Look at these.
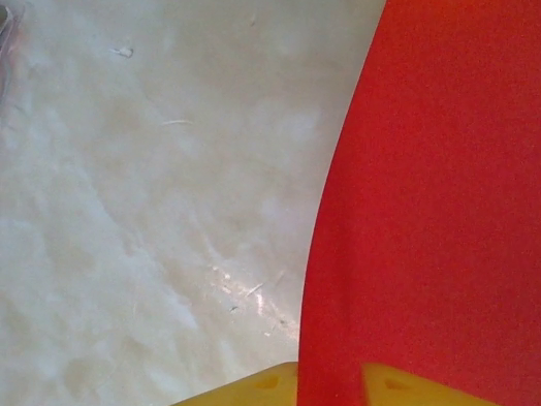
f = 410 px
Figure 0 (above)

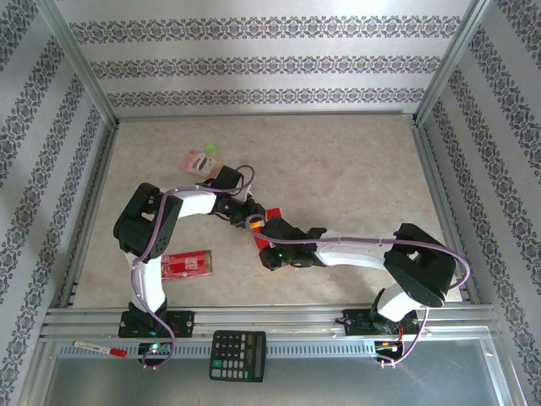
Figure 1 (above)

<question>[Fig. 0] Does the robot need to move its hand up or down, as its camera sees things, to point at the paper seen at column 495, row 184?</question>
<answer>up</answer>
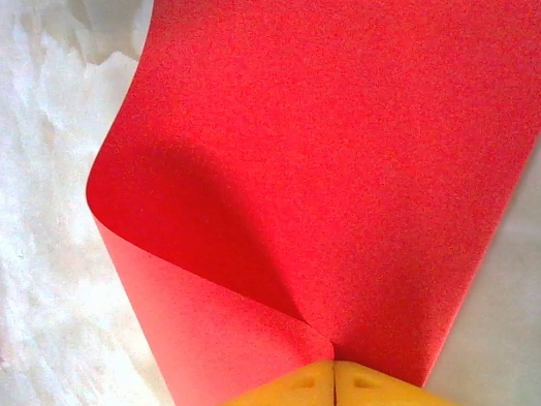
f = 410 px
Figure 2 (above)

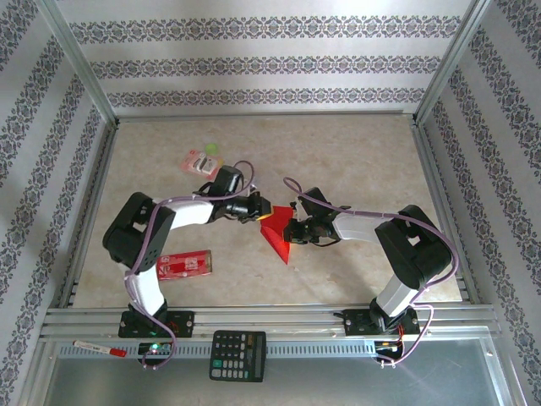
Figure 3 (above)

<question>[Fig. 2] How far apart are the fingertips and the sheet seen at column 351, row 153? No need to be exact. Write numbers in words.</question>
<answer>two inches</answer>
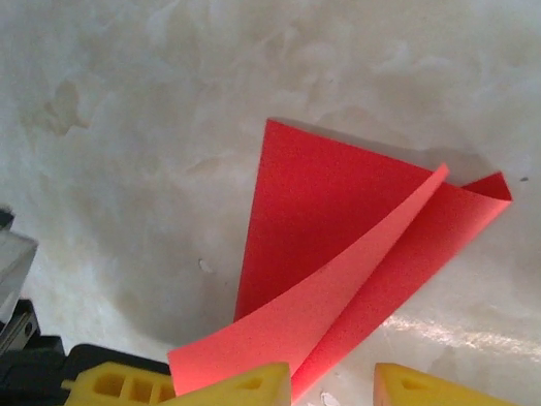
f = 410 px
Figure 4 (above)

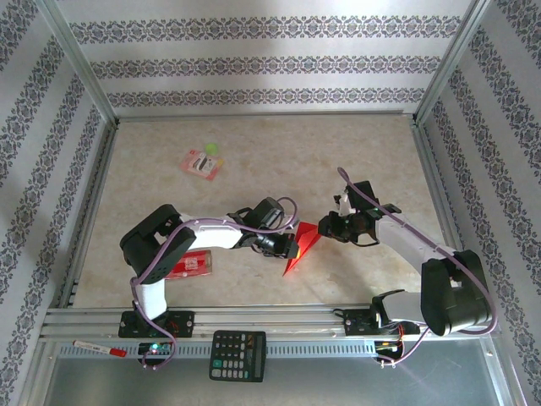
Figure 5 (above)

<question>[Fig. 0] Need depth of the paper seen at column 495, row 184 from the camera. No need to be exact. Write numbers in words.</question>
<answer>four inches</answer>
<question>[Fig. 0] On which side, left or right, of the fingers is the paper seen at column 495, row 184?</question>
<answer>right</answer>
